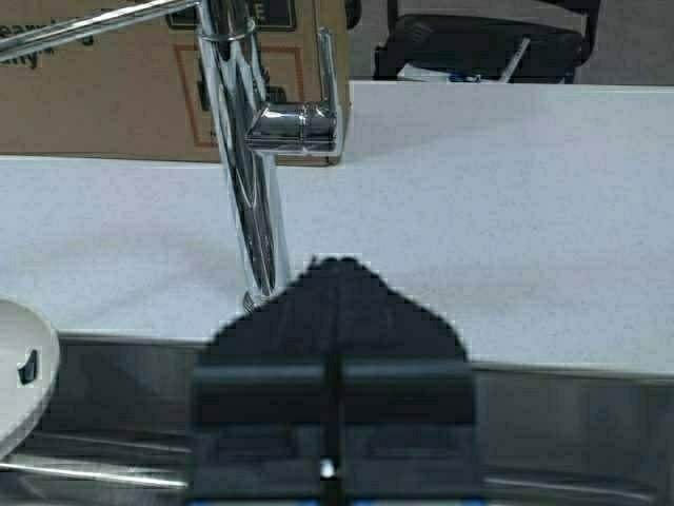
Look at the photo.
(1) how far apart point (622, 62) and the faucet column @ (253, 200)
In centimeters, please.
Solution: Around 245.5 cm.
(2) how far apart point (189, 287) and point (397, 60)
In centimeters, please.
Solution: Around 125.6 cm.
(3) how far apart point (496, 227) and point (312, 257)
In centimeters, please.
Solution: Around 18.7 cm.
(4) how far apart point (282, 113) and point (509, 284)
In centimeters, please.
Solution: Around 26.8 cm.
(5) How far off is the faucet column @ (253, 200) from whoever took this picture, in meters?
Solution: Around 0.515 m.
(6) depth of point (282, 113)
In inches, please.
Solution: Around 18.8 in.
